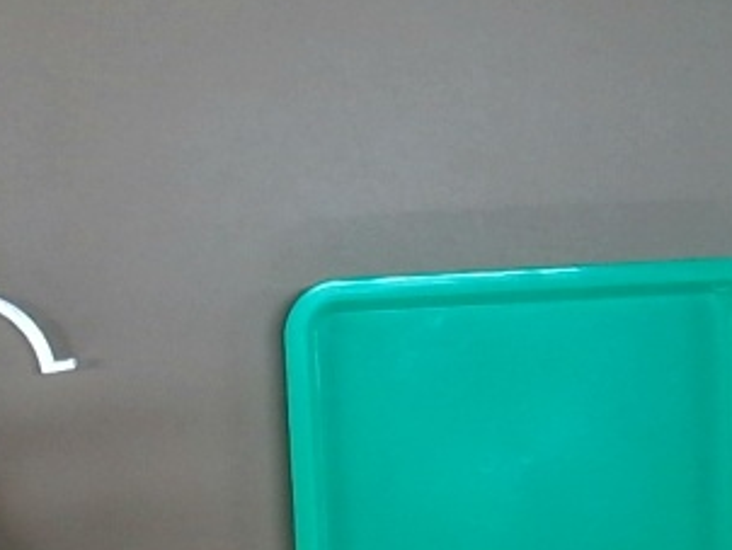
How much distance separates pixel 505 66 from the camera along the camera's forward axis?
660 mm

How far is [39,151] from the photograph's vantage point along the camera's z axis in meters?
0.609

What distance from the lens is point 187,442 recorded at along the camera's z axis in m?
0.627

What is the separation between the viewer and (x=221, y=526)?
631 millimetres

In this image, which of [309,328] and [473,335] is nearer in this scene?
[309,328]

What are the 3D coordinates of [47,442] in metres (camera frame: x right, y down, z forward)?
(-0.216, 0.114, 0.611)

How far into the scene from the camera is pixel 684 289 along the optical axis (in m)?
0.674

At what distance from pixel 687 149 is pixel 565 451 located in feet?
0.737

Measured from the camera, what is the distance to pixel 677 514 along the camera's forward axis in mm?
683

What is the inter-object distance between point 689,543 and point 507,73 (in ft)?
1.158

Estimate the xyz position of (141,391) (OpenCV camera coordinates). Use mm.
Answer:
(-152, 79, 622)

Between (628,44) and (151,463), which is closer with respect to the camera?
(151,463)

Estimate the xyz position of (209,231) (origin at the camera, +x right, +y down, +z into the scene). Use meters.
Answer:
(-0.106, -0.029, 0.628)

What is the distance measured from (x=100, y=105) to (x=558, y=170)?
31.4cm

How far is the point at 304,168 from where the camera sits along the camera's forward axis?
638 millimetres

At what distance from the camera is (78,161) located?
613 mm

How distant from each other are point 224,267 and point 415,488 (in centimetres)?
20.1

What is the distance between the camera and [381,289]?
624 mm

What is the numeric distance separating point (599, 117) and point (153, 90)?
304 mm

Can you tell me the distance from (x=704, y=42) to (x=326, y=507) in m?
0.410

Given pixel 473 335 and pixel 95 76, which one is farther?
pixel 473 335
